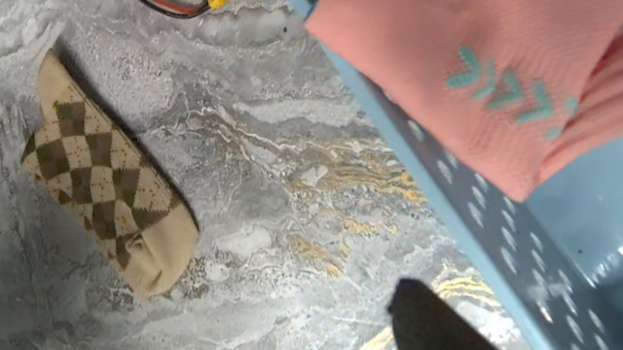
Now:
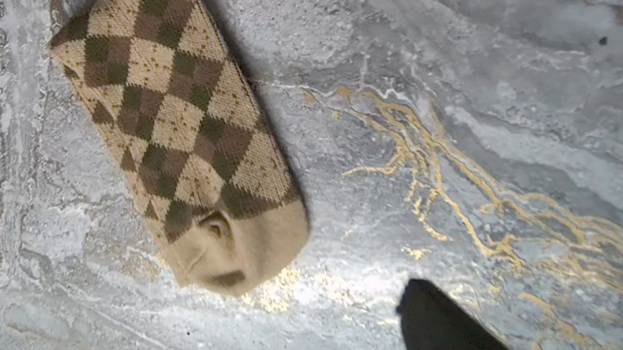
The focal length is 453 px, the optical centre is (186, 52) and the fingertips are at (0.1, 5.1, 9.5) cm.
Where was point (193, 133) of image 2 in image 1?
[112, 185]
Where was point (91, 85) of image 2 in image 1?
[49, 178]
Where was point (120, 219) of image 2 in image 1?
[100, 270]
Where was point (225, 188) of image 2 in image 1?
[133, 213]
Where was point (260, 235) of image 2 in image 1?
[160, 236]
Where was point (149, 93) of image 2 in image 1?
[84, 170]
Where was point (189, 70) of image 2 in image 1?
[96, 145]
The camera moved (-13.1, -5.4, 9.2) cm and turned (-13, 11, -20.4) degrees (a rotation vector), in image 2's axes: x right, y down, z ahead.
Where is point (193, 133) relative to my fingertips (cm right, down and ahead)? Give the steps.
In image 1: (112, 185)
Lens distortion: small
Corrected for the turn = (112, 185) rotated by (13, -11, 20.4) degrees = (-1, 35)
Disparity in x = -1 - 193 = -194 px
Pixels from centre = -1 - 186 = -187 px
Depth = (focal length * move right - pixels from centre * move ahead) / disparity = (453 * (-13.1) - (-187) * 9.2) / (-194) = (-5934.3 - (-1720.4)) / (-194) = -4213.9 / (-194) = 21.7 cm
Right of the camera ≈ 0.4 cm
Down from the camera ≈ 3.6 cm
From the fingertips = (right, down, depth) - fingertips = (0.4, 3.6, 21.7) - (0.1, 5.1, 9.5) = (0.3, -1.5, 12.2) cm
Between the fingers? no
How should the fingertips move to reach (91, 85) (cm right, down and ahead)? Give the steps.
In image 1: (49, 178)
Lens distortion: small
Corrected for the turn = (49, 178) rotated by (13, -11, 20.4) degrees = (-67, 6)
Disparity in x = -67 - 91 = -158 px
Pixels from centre = -67 - 186 = -253 px
Depth = (focal length * move right - pixels from centre * move ahead) / disparity = (453 * (-13.1) - (-253) * 9.2) / (-158) = (-5934.3 - (-2327.6)) / (-158) = -3606.7 / (-158) = 22.8 cm
Right of the camera ≈ -4.7 cm
Down from the camera ≈ 1.5 cm
From the fingertips = (right, down, depth) - fingertips = (-4.7, 1.5, 22.8) - (0.1, 5.1, 9.5) = (-4.8, -3.6, 13.3) cm
Between the fingers? no
